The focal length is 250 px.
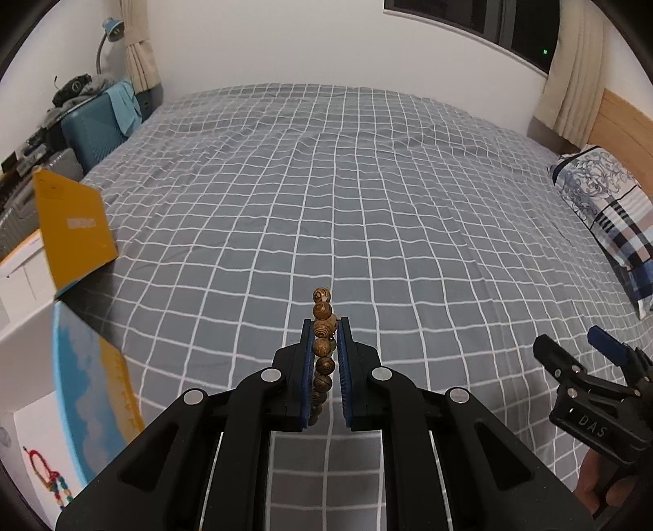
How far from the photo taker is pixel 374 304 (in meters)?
0.285

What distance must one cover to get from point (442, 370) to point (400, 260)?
16.0 centimetres

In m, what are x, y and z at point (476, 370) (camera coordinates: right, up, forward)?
(0.172, -0.115, 0.230)

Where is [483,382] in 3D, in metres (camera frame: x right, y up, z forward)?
(0.179, -0.128, 0.221)

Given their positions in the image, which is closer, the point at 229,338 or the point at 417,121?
the point at 229,338

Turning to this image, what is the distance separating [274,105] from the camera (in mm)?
708

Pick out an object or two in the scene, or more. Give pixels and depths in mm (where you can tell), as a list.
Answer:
- patterned pillow (608, 212)
- wooden headboard (619, 119)
- yellow lid (74, 229)
- grey checked bedspread (326, 184): 458 mm
- blue suitcase (98, 126)
- brown wooden bead bracelet (322, 322)

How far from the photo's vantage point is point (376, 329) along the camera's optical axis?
262mm

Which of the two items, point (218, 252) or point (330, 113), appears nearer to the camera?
point (218, 252)

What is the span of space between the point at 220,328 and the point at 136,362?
113mm

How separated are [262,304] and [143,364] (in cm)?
15.8

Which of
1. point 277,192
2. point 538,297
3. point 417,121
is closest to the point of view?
point 538,297

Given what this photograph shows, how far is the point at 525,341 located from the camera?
9.91 inches

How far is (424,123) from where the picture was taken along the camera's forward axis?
66.8 centimetres

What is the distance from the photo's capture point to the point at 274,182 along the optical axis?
45.5cm

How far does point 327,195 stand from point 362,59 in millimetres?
737

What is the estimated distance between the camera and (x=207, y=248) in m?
0.325

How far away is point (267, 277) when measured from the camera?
0.987ft
